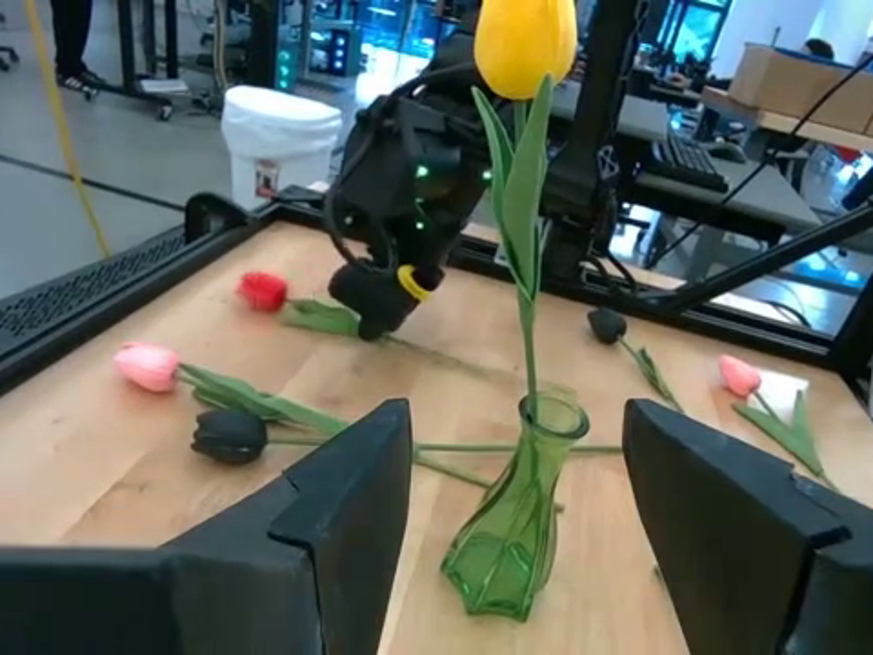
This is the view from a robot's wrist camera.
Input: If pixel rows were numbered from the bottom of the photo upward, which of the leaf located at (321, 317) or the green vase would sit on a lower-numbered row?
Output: The green vase
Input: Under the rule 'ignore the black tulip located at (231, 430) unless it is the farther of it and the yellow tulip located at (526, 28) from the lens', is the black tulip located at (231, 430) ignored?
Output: No
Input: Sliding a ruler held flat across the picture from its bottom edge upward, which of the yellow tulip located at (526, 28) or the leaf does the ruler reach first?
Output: The leaf
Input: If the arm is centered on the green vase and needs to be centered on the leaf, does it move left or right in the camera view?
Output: Left
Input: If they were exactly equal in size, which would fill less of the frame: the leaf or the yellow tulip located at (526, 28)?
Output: The leaf
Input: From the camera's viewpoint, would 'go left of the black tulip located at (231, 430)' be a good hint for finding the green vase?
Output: No
